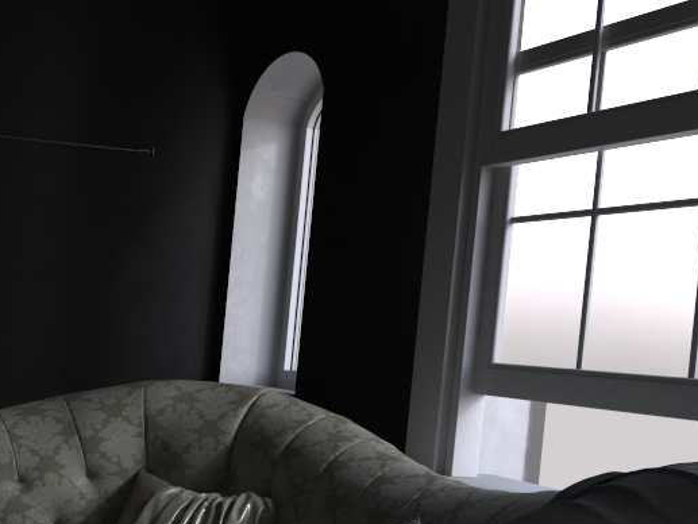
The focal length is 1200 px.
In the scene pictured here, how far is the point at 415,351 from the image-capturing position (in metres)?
4.03

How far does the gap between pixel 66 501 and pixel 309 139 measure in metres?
2.80

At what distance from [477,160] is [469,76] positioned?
275 millimetres

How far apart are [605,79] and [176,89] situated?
2844mm

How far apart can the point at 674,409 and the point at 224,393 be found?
1424 mm

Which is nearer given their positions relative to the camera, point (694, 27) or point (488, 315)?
point (694, 27)

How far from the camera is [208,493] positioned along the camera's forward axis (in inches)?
145

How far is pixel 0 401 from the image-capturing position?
211 inches

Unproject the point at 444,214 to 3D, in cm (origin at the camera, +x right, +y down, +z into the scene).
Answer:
(31, -15, 399)

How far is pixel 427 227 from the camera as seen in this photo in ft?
13.3

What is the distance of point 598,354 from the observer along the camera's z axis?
341cm

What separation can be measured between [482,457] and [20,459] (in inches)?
60.0

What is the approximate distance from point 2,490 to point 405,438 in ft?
4.80

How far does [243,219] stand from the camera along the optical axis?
5888 mm

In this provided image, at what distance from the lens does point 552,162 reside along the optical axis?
371cm

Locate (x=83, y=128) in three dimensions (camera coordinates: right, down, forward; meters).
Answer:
(-1.24, -0.62, 5.60)

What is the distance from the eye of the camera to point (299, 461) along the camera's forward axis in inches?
138

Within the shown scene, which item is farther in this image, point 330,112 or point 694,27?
point 330,112

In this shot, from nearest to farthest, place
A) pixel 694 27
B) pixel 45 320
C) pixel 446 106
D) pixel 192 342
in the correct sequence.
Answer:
pixel 694 27
pixel 446 106
pixel 45 320
pixel 192 342

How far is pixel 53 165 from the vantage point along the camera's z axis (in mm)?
5526

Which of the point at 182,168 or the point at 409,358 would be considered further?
the point at 182,168

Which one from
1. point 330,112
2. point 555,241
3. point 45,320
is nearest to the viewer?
point 555,241

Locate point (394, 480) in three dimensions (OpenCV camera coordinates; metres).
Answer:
(0.13, 0.59, 3.23)
